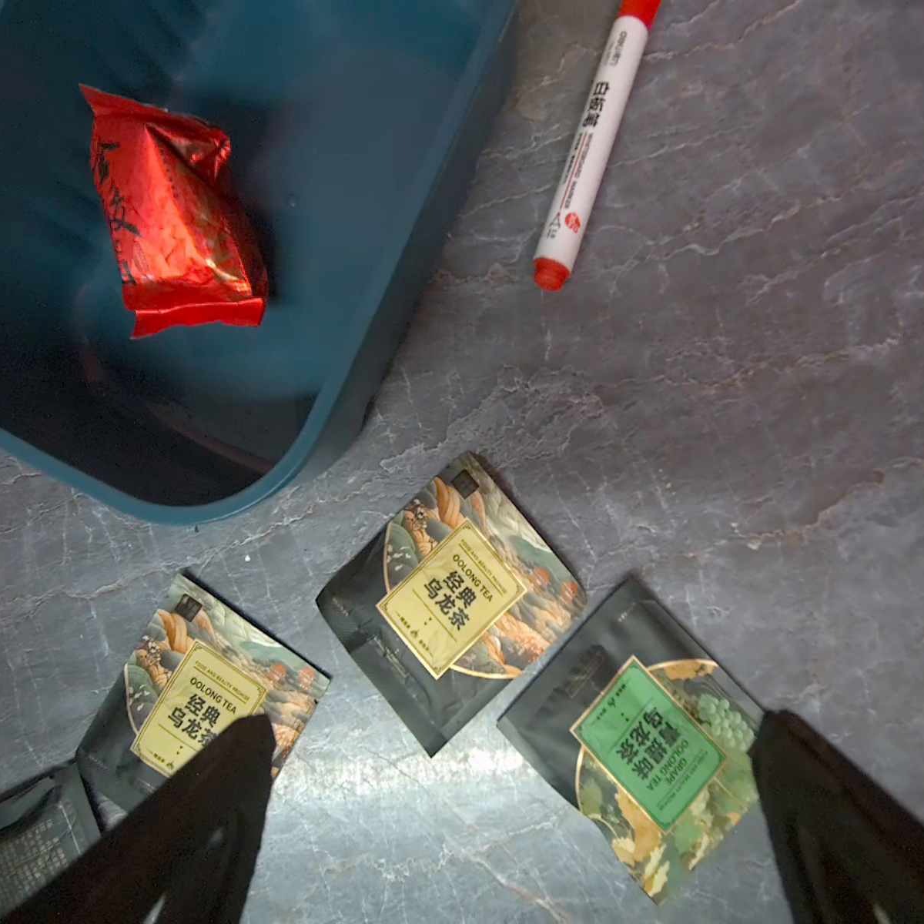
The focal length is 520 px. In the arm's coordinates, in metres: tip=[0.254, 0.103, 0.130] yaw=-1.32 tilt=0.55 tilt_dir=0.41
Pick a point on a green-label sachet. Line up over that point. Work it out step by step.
Green-label sachet: pixel (648, 735)
Spot straight below the gripper: (536, 611)
Gap right in the image ≈ 0.045 m
Gap up in the image ≈ -0.043 m
Image right, in the arm's axes = (cos(yaw), sin(yaw)) = (cos(-1.32), sin(-1.32)) = (0.248, -0.969)
Image up, in the arm's axes = (-sin(yaw), cos(yaw)) = (0.969, 0.248)
Move = gap right * image right + gap up * image up = 0.045 * (0.248, -0.969) + (-0.043) * (0.969, 0.248) = (-0.031, -0.054) m
Goal = tip + move = (0.254, 0.103) + (-0.031, -0.054) = (0.223, 0.049) m
Distance to move = sqrt((-0.031)^2 + (-0.054)^2) = 0.062 m
Lined up to begin with (within 0.02 m)? 0.062 >= 0.02, so no
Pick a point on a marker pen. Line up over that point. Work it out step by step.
Marker pen: pixel (594, 137)
Spot straight below the gripper: (536, 611)
Gap right in the image ≈ 0.023 m
Gap up in the image ≈ 0.178 m
Image right, in the arm's axes = (cos(yaw), sin(yaw)) = (cos(-1.32), sin(-1.32)) = (0.248, -0.969)
Image up, in the arm's axes = (-sin(yaw), cos(yaw)) = (0.969, 0.248)
Move = gap right * image right + gap up * image up = 0.023 * (0.248, -0.969) + 0.178 * (0.969, 0.248) = (0.178, 0.022) m
Goal = tip + move = (0.254, 0.103) + (0.178, 0.022) = (0.432, 0.125) m
Distance to move = sqrt(0.178^2 + 0.022^2) = 0.179 m
Lined up to begin with (within 0.02 m)? 0.179 >= 0.02, so no
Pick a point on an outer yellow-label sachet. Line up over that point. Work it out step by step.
Outer yellow-label sachet: pixel (209, 704)
Spot straight below the gripper: (536, 611)
Gap right in the image ≈ -0.137 m
Gap up in the image ≈ -0.040 m
Image right, in the arm's axes = (cos(yaw), sin(yaw)) = (cos(-1.32), sin(-1.32)) = (0.248, -0.969)
Image up, in the arm's axes = (-sin(yaw), cos(yaw)) = (0.969, 0.248)
Move = gap right * image right + gap up * image up = -0.137 * (0.248, -0.969) + (-0.040) * (0.969, 0.248) = (-0.073, 0.123) m
Goal = tip + move = (0.254, 0.103) + (-0.073, 0.123) = (0.181, 0.226) m
Distance to move = sqrt((-0.073)^2 + 0.123^2) = 0.143 m
Lined up to begin with (within 0.02 m)? 0.143 >= 0.02, so no
